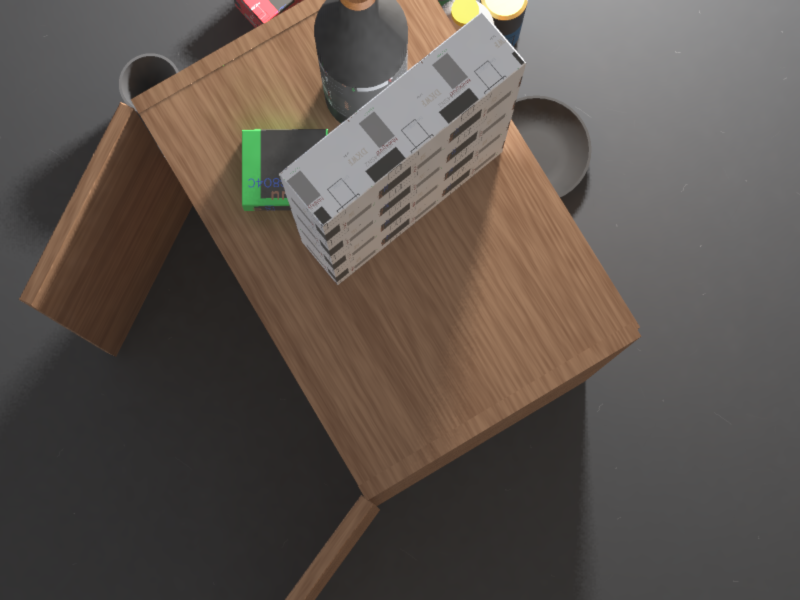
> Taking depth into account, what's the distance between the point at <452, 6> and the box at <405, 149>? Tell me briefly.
Somewhere around 0.59 meters.
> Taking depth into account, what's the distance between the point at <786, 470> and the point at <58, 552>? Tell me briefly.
Somewhere around 0.85 meters.
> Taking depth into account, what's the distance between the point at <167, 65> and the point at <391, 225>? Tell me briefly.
Somewhere around 0.57 meters.
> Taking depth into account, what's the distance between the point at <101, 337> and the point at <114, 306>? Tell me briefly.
Somewhere around 0.04 meters.
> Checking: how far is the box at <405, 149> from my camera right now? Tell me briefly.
Somewhere near 1.21 meters.
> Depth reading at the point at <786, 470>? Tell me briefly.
The point at <786, 470> sits about 1.91 meters away.
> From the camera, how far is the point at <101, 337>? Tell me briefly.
It's 1.81 meters away.
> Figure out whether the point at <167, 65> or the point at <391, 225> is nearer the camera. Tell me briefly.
The point at <391, 225>.
